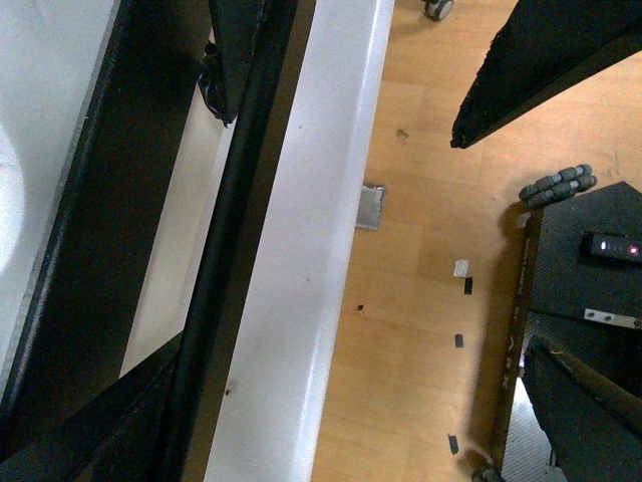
What is the distance between point (x=399, y=245) and the black bar handle at (x=226, y=302), measured point to point? Answer in a sentence. The black bar handle at (x=226, y=302) lies at a distance from point (x=399, y=245) of about 35.8 in.
What's the distance from my viewpoint to the black bar handle at (x=226, y=302)? Answer in a sentence. The camera sees the black bar handle at (x=226, y=302) at a depth of 3.1 in.
nearer the camera? point (x=399, y=245) or point (x=200, y=279)
Answer in a sentence. From the camera's viewpoint, the closer of point (x=399, y=245) and point (x=200, y=279) is point (x=200, y=279).
I need to know: is point (x=364, y=149) nearer the camera than point (x=544, y=395) is? (yes/no) no
What's the distance to point (x=378, y=41) from the camera position? Tell me briefly. Looking through the camera, point (x=378, y=41) is about 10.0 in away.
From where this photo was taken, how far away is point (x=603, y=160)? Answer in a sentence. As far as I can tell, point (x=603, y=160) is 35.6 in from the camera.
